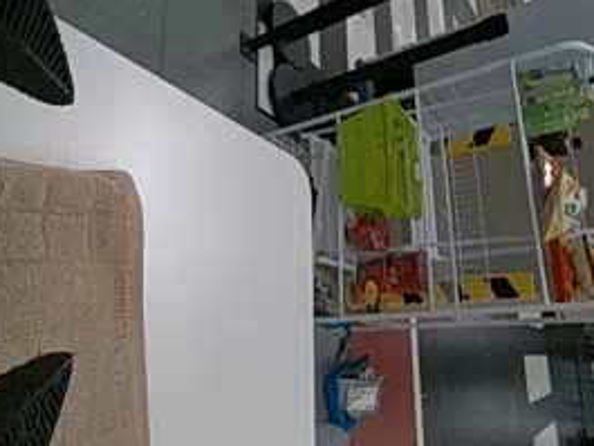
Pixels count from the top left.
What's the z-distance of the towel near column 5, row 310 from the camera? 24.7 centimeters.
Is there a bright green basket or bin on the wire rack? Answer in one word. Yes
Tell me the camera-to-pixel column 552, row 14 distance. 204.6 centimeters.
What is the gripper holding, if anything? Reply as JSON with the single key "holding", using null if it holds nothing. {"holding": null}
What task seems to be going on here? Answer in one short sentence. The gripper seems to be about to handle or fold a brown towel on a white table.
